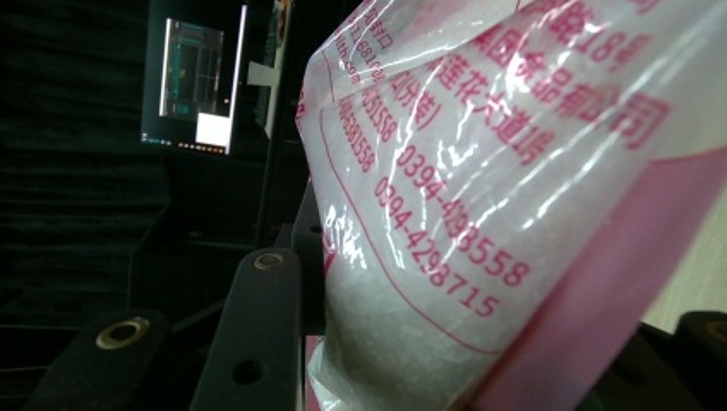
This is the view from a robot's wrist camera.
camera-to-surface at (419,86) distance	0.07 m
depth to the surface at (11,154)	1.92 m
direct distance the surface at (234,137)–the surface at (247,158)	0.12 m
measured depth of the surface at (225,141)	1.80 m
range the surface at (395,343) to the surface at (225,141)	1.89 m
Euclidean distance the surface at (419,86) to the surface at (11,154)	2.63 m
the surface at (395,343) depth	0.07 m
